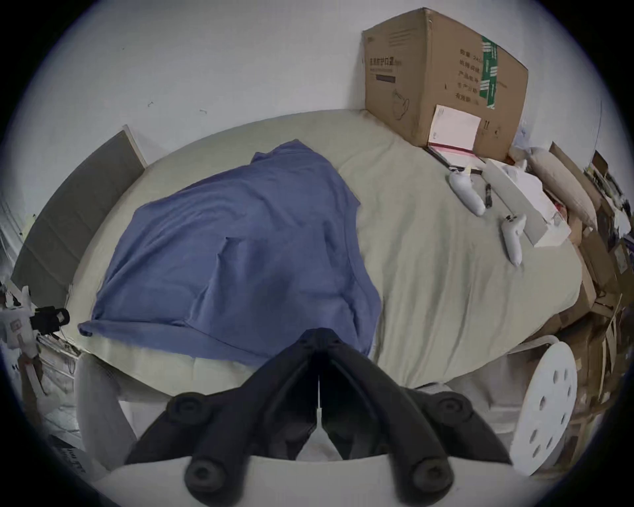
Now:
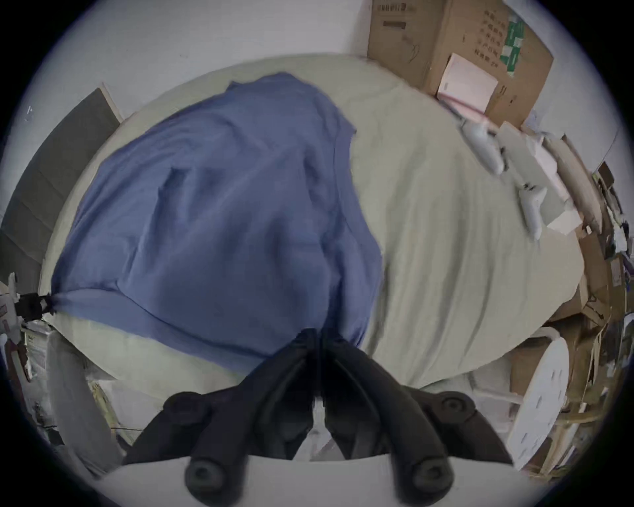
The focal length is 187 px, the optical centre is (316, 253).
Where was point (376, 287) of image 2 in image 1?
[377, 320]
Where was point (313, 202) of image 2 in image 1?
[333, 266]
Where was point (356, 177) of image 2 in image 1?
[361, 244]
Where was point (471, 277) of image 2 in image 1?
[449, 307]
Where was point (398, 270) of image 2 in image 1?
[391, 308]
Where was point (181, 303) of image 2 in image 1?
[243, 336]
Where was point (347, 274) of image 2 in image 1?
[358, 313]
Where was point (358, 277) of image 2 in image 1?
[365, 314]
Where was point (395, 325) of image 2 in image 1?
[391, 343]
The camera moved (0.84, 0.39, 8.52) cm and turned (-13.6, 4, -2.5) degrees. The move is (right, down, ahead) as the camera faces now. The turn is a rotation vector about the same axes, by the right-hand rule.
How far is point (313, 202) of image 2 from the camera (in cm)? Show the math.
Same point in image 1: (333, 266)
Lens distortion: small
Corrected for the turn = (333, 266) rotated by (13.6, -4, 2.5) degrees = (320, 222)
Disparity in y = 222 - 202 = 20 px
Pixels from centre = 222 - 253 = -31 px
Depth = (focal length × move down - pixels from centre × move ahead) / disparity = (187 × 0.39 - (-31) × 8.52) / 20 = (72.93 - (-264.12)) / 20 = 337.05 / 20 = 16.9 cm
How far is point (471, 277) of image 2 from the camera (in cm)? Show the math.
Same point in image 1: (449, 307)
Lens distortion: too large to triangulate
Depth by eye ≈ 14.2 cm
